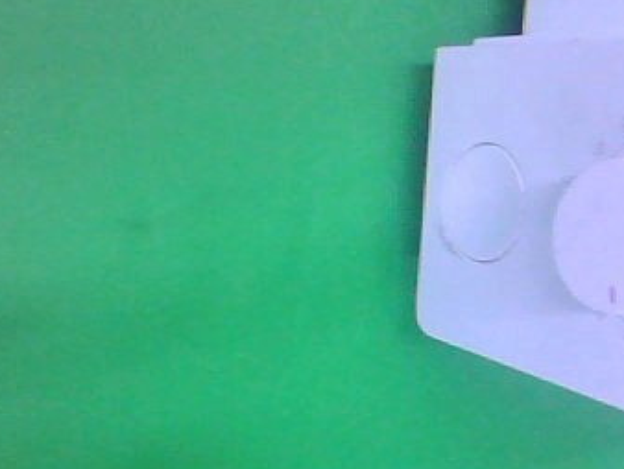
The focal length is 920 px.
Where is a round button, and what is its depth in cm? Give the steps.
Position in the image: (480, 205)
Edges: (480, 143), (480, 261)
Size in the image = 261 - 143 = 118 px
Actual size ~ 3.4 cm
Distance = focal length * actual size / size in the image = 920 * 3.4 / 118 = 26.5 cm
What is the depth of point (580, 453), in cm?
38.9
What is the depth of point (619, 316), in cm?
22.5
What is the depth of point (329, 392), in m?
0.321
